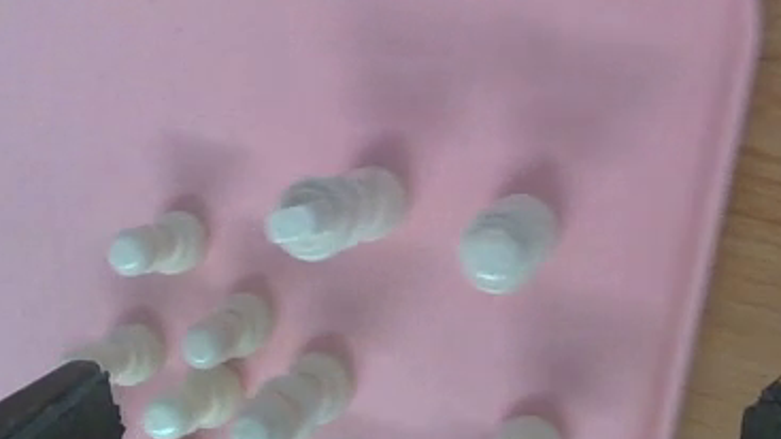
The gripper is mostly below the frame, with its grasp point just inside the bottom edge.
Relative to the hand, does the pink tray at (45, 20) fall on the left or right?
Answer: The side of the gripper that the pink tray at (45, 20) is on is the left.
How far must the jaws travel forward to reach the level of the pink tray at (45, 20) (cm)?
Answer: Moving straight along its axis, the tool tip reaches the level of the pink tray at (45, 20) after 14.8 centimeters.
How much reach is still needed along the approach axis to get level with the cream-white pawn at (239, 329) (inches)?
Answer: The approach depth from the fingertips to the cream-white pawn at (239, 329) is about 3.9 inches.
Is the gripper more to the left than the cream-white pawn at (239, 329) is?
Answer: No
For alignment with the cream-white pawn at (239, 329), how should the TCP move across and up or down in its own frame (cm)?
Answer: To line the gripper up with the cream-white pawn at (239, 329) in its own frame, it should move 5.1 centimeters left and 6.8 centimeters down.
